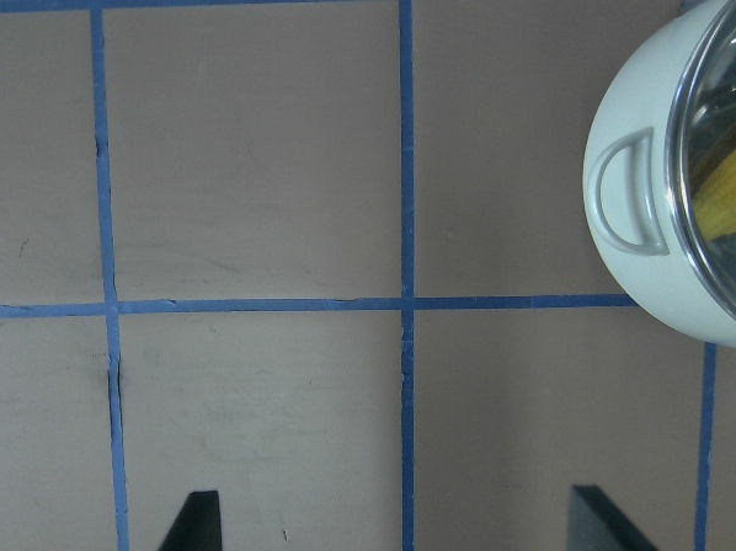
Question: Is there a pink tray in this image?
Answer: no

